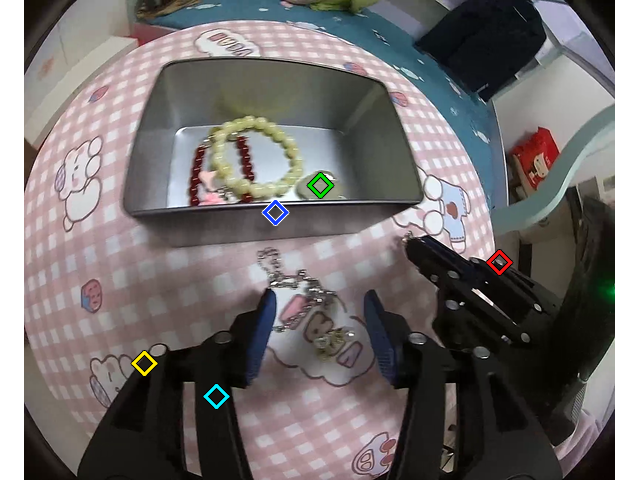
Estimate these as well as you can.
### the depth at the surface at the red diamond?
Approx. 136 millimeters.

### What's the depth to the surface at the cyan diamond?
Approx. 48 millimeters.

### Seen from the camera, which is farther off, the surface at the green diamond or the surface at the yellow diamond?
The surface at the green diamond.

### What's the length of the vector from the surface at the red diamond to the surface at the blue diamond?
Approx. 168 millimeters.

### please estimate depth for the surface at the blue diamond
Approx. 91 millimeters.

